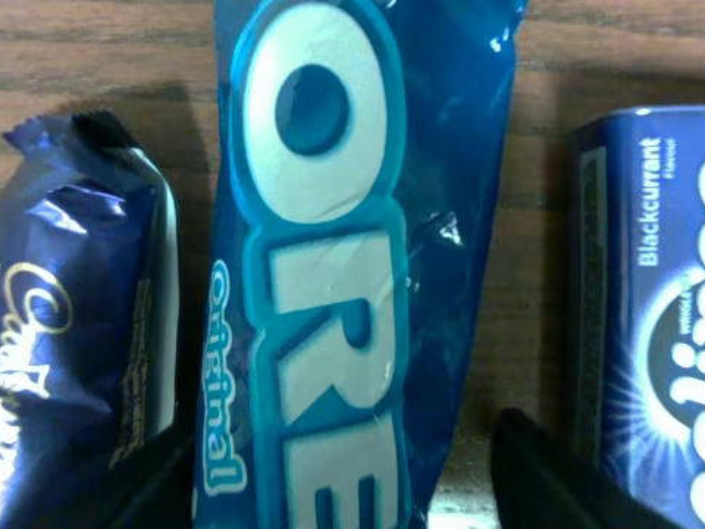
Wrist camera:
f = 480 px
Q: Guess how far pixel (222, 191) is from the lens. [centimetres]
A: Somewhere near 6.3 centimetres.
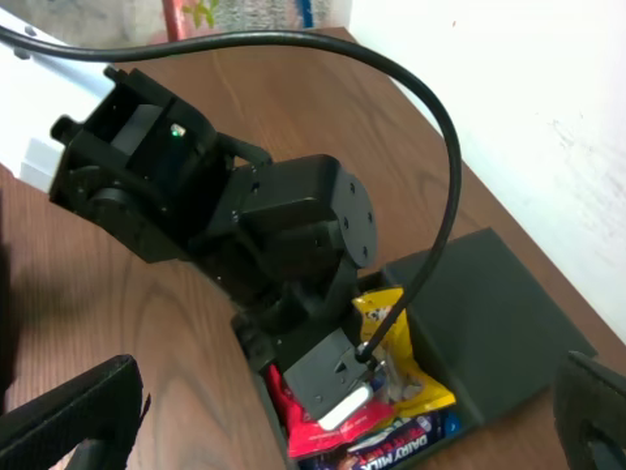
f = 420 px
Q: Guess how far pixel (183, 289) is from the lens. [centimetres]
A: Somewhere near 56.4 centimetres.
